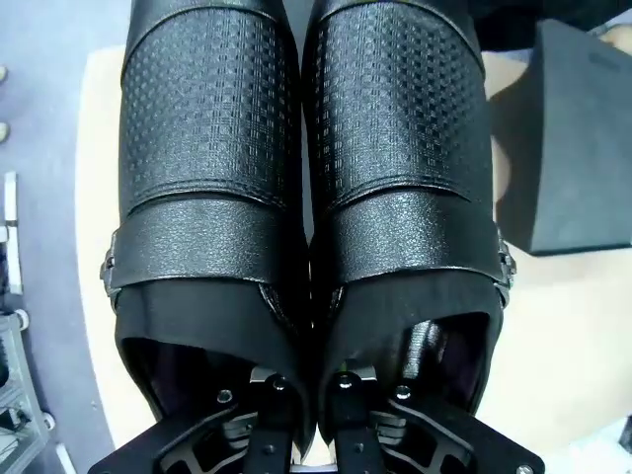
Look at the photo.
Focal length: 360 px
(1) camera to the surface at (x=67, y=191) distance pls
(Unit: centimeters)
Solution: Around 117.9 cm.
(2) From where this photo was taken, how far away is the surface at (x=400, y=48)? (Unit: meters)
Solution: Around 0.106 m.
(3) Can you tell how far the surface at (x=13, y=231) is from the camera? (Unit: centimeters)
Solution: Around 113.2 cm.
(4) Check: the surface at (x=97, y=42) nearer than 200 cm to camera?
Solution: Yep.
